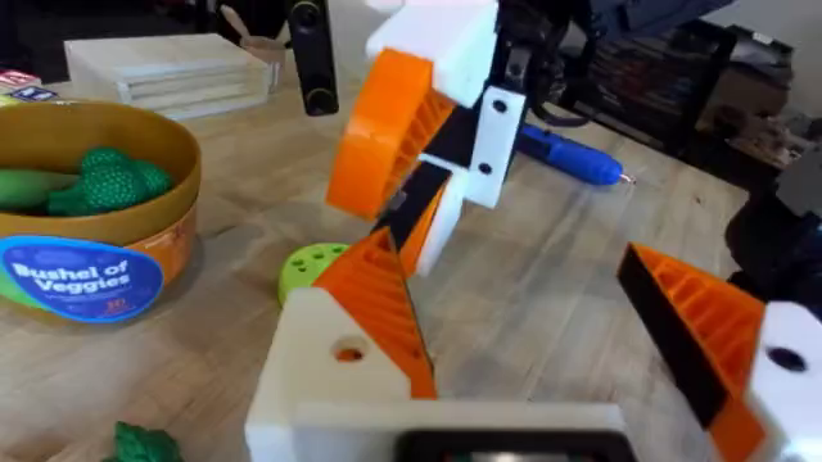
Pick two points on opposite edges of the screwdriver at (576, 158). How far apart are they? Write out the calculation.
Real size ~ 4.5 cm
Endpoints: (570, 175), (582, 145)
Size in the image = sqrt((582 - 570)**2 + (175 - 145)**2) = 32 px
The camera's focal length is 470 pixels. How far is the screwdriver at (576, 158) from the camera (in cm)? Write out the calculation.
Depth = focal length * real size / size in the image = 470 * 4.5 / 32 = 66.1 cm
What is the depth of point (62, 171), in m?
0.339
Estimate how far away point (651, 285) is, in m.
0.148
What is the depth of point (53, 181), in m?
0.293
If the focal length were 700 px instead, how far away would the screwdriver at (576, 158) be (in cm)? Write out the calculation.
Depth = focal length * real size / size in the image = 700 * 4.5 / 32 = 98.4 cm
